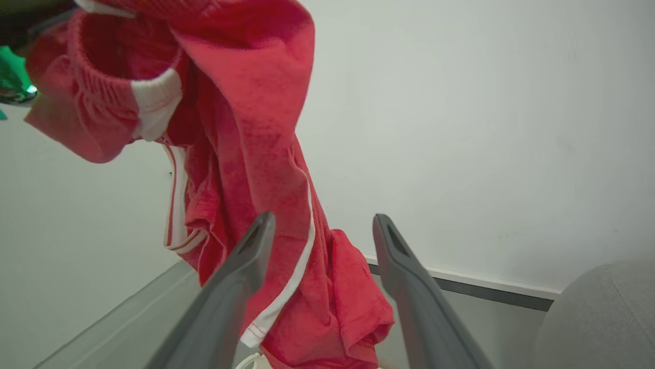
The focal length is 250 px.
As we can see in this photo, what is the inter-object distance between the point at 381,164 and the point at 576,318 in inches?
18.70

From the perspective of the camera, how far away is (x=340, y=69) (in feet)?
1.968

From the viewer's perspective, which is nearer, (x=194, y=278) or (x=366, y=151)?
(x=366, y=151)

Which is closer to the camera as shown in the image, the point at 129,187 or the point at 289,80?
the point at 289,80

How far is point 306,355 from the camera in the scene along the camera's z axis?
213 millimetres

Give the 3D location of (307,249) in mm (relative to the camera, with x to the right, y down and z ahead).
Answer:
(-14, 34, 184)

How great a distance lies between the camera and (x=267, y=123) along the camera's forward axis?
0.113 meters

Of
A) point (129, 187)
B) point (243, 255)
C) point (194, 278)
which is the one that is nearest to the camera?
point (243, 255)

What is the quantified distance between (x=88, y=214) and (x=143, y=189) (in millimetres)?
153

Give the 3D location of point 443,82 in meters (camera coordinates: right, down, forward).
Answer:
(0.249, -0.256, 0.518)

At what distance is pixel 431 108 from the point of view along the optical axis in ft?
1.808

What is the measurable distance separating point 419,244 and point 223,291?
28.31 inches

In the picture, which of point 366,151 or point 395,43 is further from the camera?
point 366,151

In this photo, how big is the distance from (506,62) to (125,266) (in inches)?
41.22

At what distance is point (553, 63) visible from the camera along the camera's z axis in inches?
16.77

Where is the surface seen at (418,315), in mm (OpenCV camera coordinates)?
(25, 31, 68)

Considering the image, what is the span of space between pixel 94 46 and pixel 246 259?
0.123 metres

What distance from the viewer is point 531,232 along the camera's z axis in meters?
0.572

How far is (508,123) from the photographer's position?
0.499m

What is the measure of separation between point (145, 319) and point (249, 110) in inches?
37.14

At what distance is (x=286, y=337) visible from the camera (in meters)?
0.214

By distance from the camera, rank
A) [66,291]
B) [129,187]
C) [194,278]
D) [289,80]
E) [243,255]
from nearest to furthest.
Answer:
[243,255], [289,80], [66,291], [129,187], [194,278]

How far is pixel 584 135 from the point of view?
1.475ft
